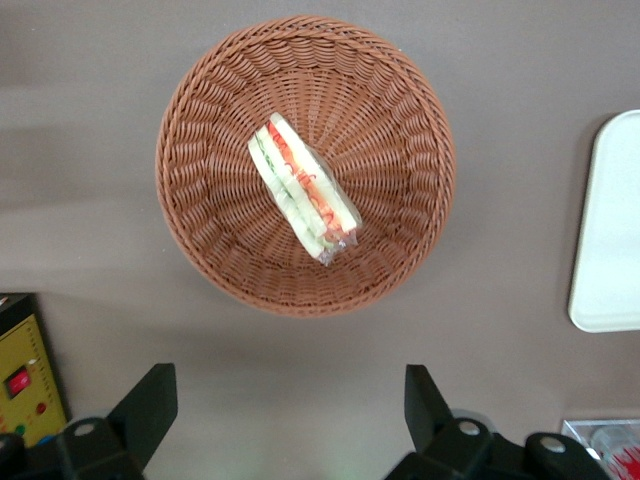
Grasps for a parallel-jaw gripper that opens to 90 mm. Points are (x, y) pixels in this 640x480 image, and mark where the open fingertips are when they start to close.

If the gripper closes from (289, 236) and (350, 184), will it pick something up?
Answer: Yes

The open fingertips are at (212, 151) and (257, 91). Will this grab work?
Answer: No

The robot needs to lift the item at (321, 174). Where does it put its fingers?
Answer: [[285, 230], [346, 187]]

